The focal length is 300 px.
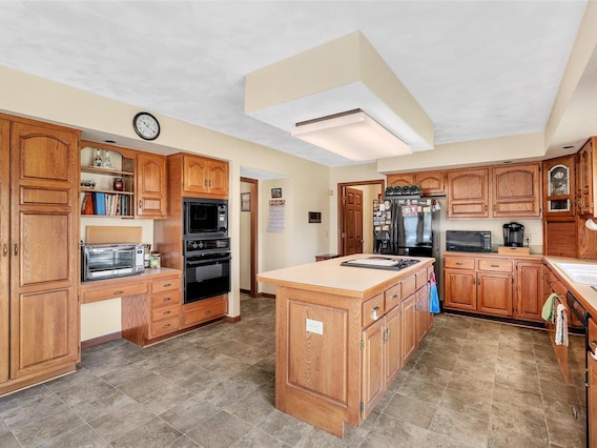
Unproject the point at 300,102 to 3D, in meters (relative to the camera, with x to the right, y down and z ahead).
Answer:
(0.01, -0.86, 2.16)

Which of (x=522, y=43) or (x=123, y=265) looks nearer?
(x=522, y=43)

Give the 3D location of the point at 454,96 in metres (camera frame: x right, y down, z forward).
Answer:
(1.44, -1.18, 2.79)

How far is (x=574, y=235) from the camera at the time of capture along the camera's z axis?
3.71 m

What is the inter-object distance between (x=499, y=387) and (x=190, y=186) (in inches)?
143

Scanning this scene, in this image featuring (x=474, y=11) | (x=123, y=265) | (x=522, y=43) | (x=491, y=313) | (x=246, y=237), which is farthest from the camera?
(x=246, y=237)

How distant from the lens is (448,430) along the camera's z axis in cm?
195

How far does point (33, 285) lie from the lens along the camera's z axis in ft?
8.27

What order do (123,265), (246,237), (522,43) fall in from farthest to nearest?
(246,237)
(123,265)
(522,43)

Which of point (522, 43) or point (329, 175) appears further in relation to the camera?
point (329, 175)

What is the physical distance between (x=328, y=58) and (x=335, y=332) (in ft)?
5.71

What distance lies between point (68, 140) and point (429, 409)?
143 inches

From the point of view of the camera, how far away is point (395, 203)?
4.76 meters

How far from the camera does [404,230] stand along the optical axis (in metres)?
4.66

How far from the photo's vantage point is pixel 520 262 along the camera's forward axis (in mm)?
3935

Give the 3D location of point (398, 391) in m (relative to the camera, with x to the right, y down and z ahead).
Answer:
(0.80, 1.33, 2.41)

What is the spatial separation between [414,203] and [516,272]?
1598 mm

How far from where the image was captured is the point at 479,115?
3255 millimetres

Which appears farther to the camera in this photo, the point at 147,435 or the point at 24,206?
the point at 24,206

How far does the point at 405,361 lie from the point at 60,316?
3.00 metres

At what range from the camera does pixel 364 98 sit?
2.07 metres

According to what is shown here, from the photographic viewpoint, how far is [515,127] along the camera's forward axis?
3.63 metres

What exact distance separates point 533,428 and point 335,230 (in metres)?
4.40
